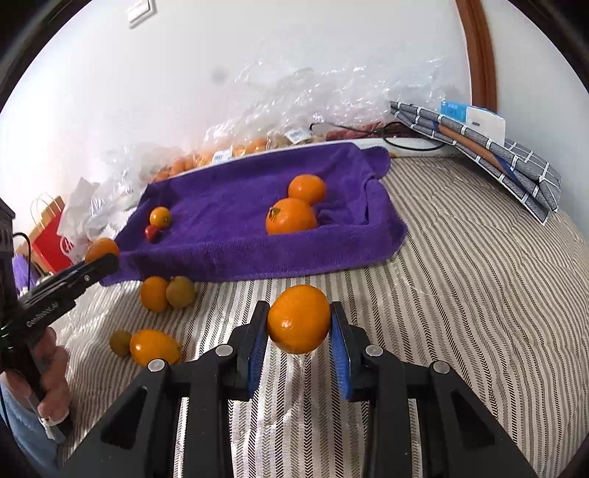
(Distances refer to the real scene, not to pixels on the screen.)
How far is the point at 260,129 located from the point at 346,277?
37.7cm

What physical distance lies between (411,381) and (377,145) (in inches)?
12.94

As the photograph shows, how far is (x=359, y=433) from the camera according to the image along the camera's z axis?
0.088 metres

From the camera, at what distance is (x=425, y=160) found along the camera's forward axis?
0.301 metres

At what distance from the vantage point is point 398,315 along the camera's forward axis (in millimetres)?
138

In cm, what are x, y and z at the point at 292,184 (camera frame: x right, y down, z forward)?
(-0.7, -7.0, 23.2)

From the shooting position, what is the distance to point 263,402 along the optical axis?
11.0cm

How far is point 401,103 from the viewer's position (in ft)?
0.963

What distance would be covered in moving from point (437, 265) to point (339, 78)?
1.286 ft

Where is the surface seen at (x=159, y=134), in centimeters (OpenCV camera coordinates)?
(-35.6, -29.7, 44.4)

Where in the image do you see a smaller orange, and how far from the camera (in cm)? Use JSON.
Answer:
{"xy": [298, 318], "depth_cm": 9.6}

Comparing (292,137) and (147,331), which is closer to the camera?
(147,331)

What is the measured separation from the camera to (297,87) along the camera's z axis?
1.247 ft

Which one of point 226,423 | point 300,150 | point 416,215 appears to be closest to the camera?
point 226,423

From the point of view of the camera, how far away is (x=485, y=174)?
0.253 metres

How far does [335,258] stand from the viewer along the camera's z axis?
0.544ft

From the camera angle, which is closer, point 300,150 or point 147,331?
point 147,331

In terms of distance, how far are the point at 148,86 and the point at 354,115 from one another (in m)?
0.501
